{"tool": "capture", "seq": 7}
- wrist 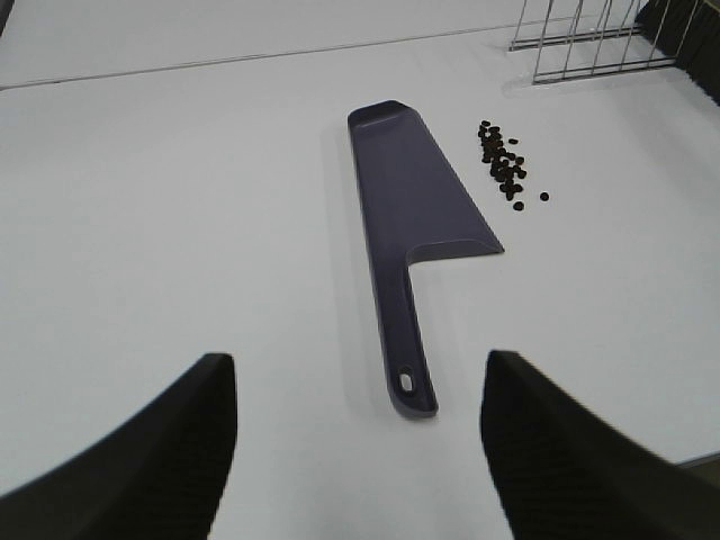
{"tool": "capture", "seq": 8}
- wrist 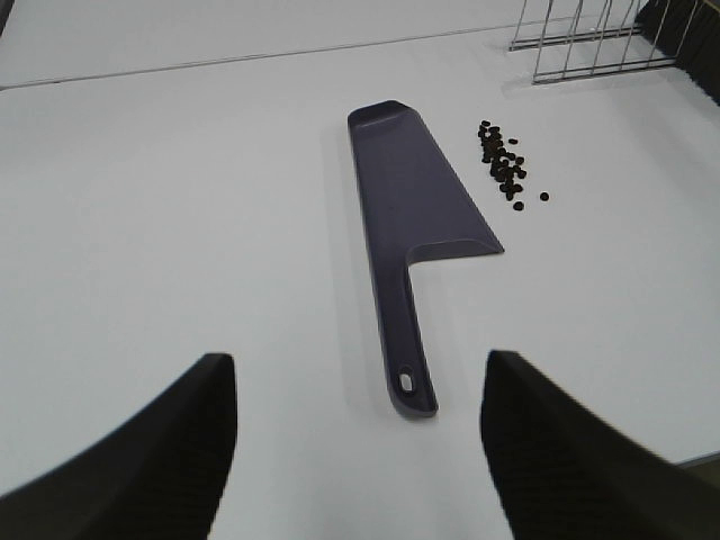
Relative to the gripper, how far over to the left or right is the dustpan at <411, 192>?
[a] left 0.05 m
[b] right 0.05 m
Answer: b
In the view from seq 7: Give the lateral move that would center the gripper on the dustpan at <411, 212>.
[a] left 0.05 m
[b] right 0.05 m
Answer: b
